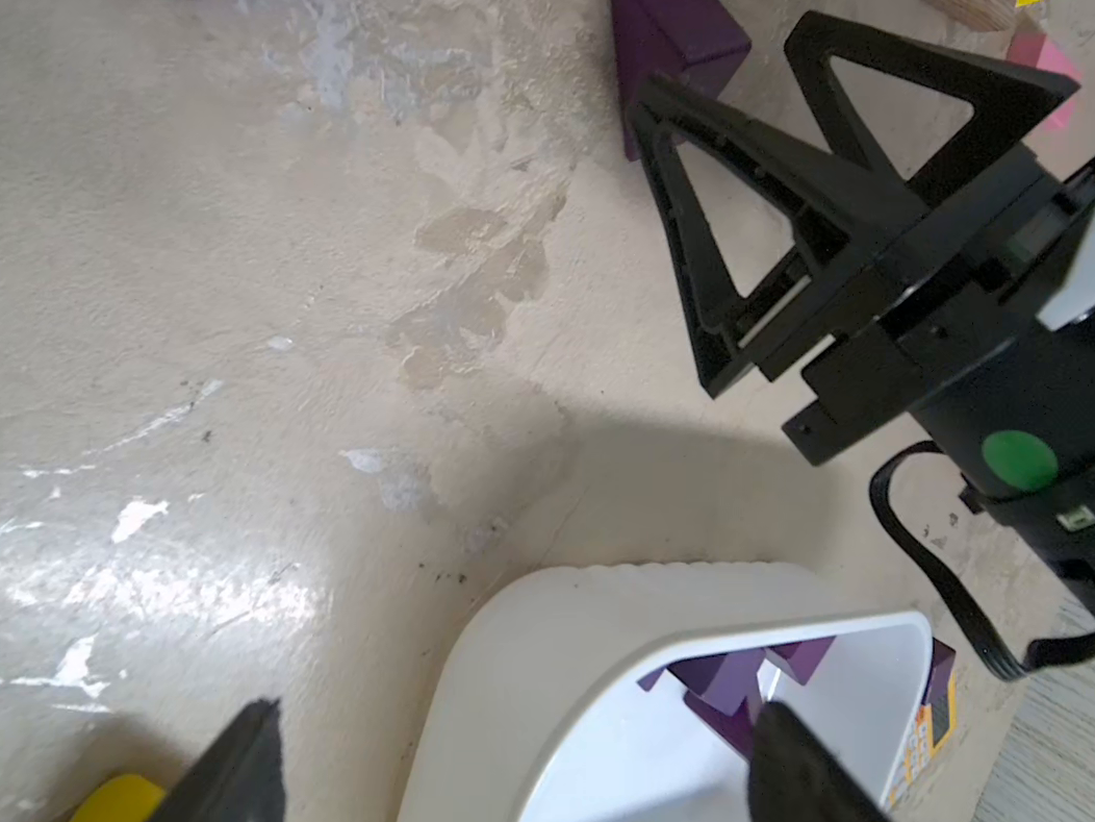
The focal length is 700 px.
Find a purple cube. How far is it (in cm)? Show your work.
Pixel: (681, 39)
Opposite edges: (614, 37), (729, 14)
Apparent span = sqrt((729 - 614)**2 + (37 - 14)**2) = 117 px
True span ~ 3.7 cm
Depth = focal length * true span / apparent span = 700 * 3.7 / 117 = 22.1 cm
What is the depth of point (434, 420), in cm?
20.6
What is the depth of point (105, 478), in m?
0.16
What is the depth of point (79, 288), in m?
0.15
